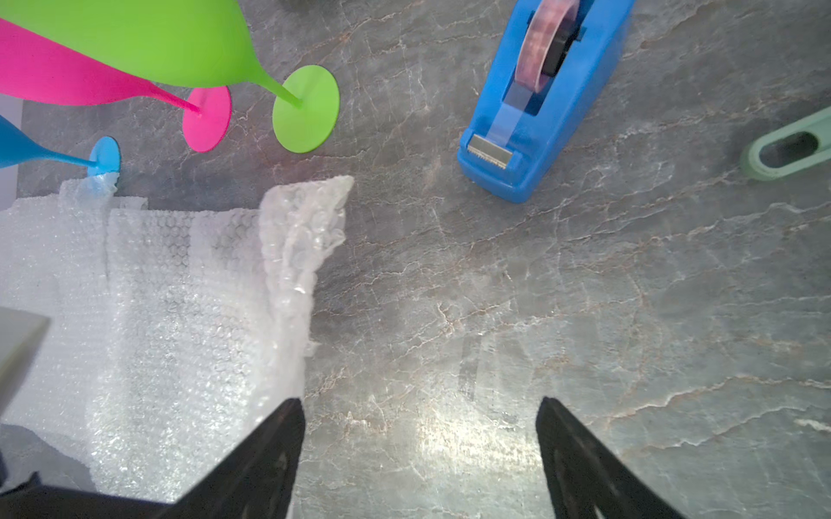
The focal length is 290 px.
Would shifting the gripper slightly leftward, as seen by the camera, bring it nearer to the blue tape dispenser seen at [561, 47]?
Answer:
no
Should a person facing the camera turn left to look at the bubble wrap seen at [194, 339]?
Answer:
no
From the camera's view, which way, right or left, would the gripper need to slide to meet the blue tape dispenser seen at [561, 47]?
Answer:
right
